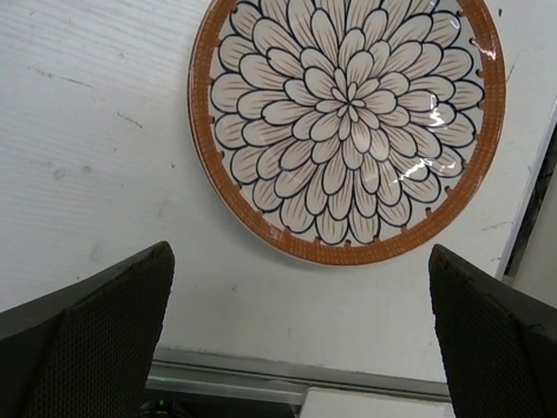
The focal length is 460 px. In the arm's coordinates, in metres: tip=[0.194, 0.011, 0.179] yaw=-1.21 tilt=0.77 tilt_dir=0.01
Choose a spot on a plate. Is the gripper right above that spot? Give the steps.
Plate: pixel (346, 82)
Where the gripper would land: (239, 193)
Error right in the picture ≈ 0.074 m
Error up in the picture ≈ 0.067 m
Picture right, in the arm's axes = (cos(yaw), sin(yaw)) = (cos(-1.21), sin(-1.21)) = (0.353, -0.936)
Picture up, in the arm's axes = (-sin(yaw), cos(yaw)) = (0.936, 0.353)
Move = error right * picture right + error up * picture up = 0.074 * (0.353, -0.936) + 0.067 * (0.936, 0.353) = (0.089, -0.046) m
Target = tip + move = (0.194, 0.011) + (0.089, -0.046) = (0.283, -0.035) m
Length of the move = sqrt(0.089^2 + (-0.046)^2) = 0.100 m
Lined up (within 0.02 m)? 0.100 >= 0.02, so no
